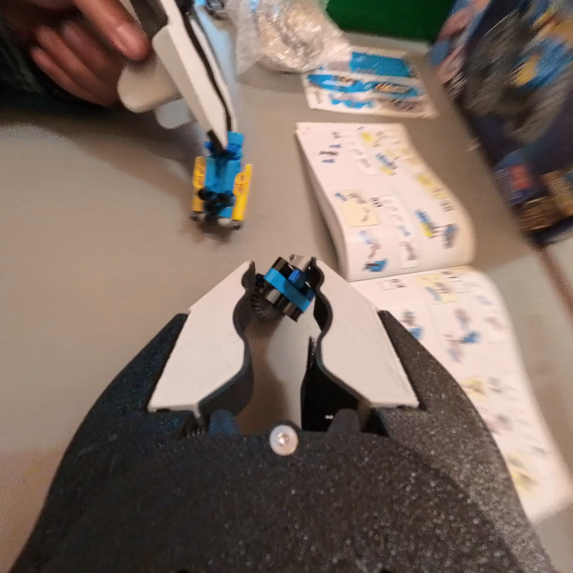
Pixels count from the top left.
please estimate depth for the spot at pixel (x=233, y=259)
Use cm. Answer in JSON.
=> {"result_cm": 19}
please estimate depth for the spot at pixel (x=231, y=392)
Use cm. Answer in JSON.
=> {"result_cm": 7}
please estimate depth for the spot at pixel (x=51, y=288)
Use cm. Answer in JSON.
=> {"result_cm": 16}
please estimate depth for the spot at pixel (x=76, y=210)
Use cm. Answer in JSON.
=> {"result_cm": 18}
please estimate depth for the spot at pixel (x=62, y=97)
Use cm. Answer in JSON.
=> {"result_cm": 19}
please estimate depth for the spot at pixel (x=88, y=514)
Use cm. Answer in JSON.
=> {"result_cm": 4}
